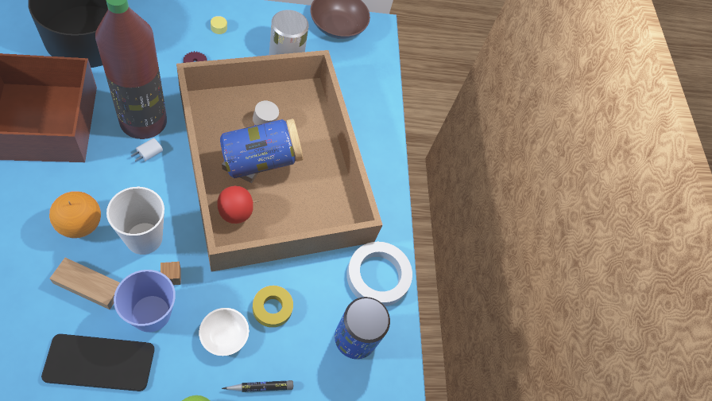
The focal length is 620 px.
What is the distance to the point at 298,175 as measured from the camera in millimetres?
1183

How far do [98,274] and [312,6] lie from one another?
0.72 meters

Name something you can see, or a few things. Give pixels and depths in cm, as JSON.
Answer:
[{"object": "cup", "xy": [145, 300], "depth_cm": 102.0}, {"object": "phone", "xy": [98, 363], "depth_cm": 95.7}, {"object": "marker", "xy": [261, 386], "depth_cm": 97.7}, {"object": "can", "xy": [288, 33], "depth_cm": 120.7}]

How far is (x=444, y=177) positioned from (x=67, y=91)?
1029 millimetres

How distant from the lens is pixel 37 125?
3.734 ft

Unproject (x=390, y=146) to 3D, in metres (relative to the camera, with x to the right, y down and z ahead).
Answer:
(0.070, -0.109, 1.256)

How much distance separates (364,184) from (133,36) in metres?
0.45

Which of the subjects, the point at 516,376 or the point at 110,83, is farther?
the point at 516,376

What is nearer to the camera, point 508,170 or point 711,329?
point 711,329

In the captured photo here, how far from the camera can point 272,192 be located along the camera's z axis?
3.795 feet

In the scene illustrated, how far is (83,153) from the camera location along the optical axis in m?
1.11

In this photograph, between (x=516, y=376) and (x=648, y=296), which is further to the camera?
(x=516, y=376)

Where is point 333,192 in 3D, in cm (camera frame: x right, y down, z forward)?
(-4.3, -1.6, 117.9)

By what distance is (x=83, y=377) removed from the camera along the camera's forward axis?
0.94 metres

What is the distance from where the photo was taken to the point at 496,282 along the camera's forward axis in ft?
4.52

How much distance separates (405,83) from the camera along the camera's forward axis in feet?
7.06

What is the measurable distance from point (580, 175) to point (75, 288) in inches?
33.66

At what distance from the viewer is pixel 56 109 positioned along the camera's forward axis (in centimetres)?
116.0
